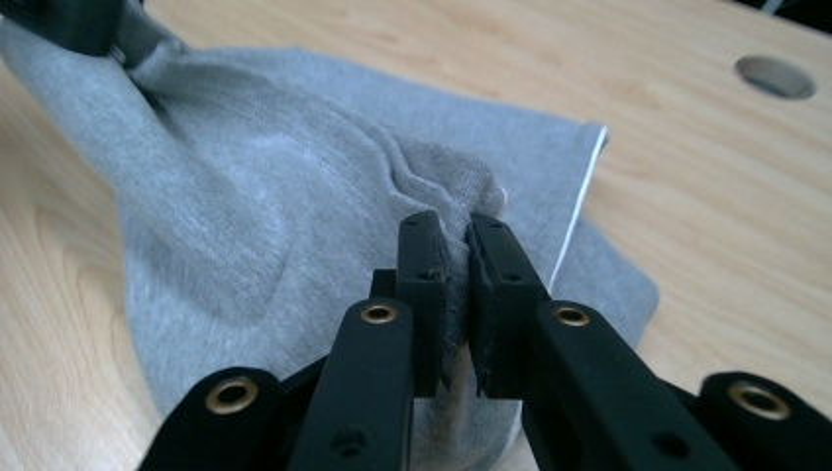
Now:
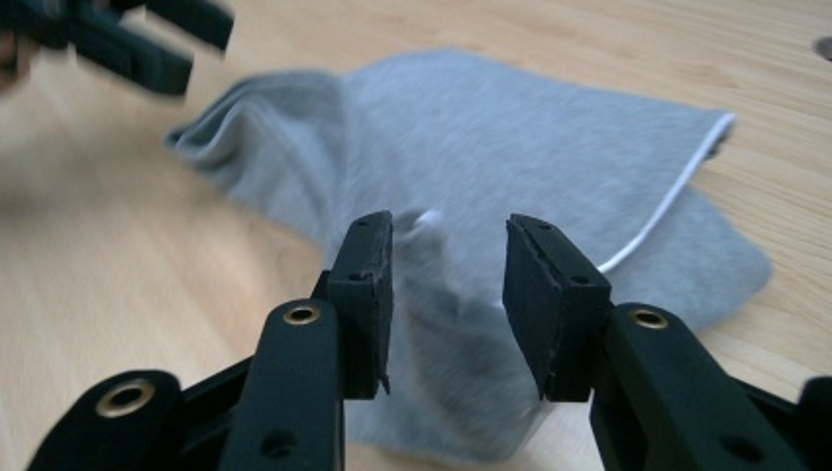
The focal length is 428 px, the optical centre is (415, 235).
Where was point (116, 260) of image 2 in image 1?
out of view
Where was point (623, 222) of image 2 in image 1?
hidden
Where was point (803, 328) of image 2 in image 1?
hidden
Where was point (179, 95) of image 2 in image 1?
moved
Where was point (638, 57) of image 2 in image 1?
[564, 65]
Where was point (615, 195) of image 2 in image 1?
hidden
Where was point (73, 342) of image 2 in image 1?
out of view
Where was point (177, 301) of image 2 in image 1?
out of view
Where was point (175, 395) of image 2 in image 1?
on the gripper
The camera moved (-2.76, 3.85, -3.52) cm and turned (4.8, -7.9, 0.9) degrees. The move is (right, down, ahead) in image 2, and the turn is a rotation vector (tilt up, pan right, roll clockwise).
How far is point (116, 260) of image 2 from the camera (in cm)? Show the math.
Match in image 1: out of view, so can't triangulate
Depth by eye ~ 22.3 cm
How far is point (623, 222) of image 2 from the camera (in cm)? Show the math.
Match in image 1: hidden, so can't triangulate
Depth by eye ~ 15.9 cm
